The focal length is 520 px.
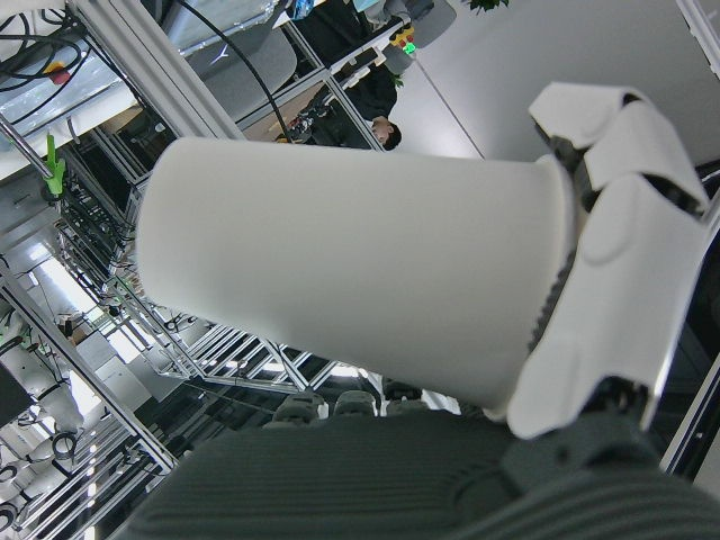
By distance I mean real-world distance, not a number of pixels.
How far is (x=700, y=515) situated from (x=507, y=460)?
2.9cm

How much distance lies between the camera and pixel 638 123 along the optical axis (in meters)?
0.097

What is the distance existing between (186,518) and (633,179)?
0.101 meters

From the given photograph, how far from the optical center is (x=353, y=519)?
8.4 cm

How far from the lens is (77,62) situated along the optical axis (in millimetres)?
814

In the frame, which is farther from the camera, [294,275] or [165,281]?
[165,281]

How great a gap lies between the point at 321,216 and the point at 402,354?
3.7 centimetres

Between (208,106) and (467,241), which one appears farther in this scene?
(208,106)

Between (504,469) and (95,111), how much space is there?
1217mm

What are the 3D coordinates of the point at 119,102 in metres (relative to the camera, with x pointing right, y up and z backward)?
(-0.531, 0.375, -1.143)

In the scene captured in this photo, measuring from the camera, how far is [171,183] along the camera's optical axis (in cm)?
13.9

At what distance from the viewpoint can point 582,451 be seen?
0.080m

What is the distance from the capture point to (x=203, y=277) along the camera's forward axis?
5.39 inches

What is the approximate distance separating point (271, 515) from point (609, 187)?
0.082m

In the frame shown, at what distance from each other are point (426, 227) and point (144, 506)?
78mm

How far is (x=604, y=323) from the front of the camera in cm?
8.5

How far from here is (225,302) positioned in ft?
0.452

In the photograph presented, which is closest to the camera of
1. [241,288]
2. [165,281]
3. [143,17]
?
[241,288]

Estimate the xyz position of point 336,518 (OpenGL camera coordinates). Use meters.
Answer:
(-0.004, -0.040, -0.085)

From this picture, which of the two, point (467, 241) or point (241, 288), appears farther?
point (241, 288)

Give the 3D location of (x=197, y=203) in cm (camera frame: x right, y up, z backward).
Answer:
(-4.2, 1.8, -13.5)

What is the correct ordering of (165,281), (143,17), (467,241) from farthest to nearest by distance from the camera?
(143,17) > (165,281) > (467,241)

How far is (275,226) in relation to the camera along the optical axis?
0.125 metres
